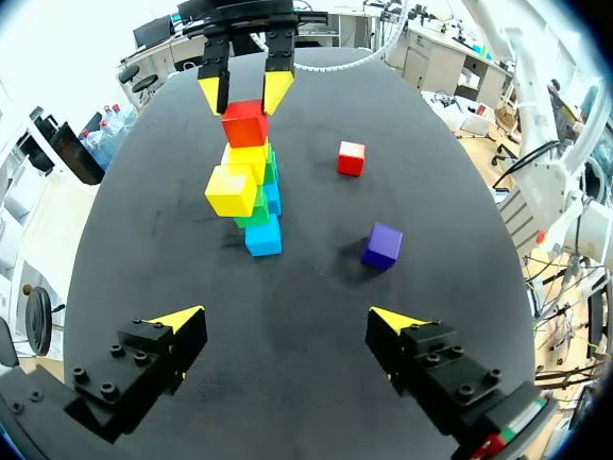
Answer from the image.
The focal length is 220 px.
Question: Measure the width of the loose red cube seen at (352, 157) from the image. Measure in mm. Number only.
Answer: 33

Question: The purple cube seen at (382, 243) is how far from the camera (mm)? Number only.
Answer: 189

